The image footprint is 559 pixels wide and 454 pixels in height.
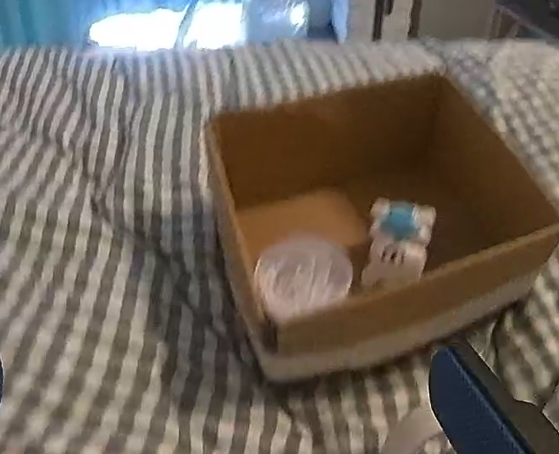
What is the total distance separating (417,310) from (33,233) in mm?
292

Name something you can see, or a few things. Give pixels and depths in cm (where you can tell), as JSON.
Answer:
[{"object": "open cardboard box", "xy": [405, 303], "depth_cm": 30.0}, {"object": "clear round lid", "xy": [303, 274]}]

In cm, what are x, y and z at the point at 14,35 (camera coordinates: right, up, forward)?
(-83.1, 61.1, 142.2)

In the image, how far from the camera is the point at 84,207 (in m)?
0.44

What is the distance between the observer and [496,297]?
0.35 meters

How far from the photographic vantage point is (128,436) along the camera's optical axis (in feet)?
0.88

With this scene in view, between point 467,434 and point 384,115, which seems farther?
point 384,115

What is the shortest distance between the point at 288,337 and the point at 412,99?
0.26m

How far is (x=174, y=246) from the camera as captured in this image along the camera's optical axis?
43.1cm

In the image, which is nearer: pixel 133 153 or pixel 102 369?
pixel 102 369

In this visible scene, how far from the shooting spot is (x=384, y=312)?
0.30 metres

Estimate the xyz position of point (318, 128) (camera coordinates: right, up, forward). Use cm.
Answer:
(3.4, 8.2, 43.2)

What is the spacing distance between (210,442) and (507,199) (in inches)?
11.13

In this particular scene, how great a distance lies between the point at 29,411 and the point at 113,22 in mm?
2294

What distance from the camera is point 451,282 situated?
0.30 metres

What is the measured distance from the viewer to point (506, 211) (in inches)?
15.45

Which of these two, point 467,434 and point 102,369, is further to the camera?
point 102,369

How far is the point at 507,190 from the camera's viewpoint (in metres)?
0.38
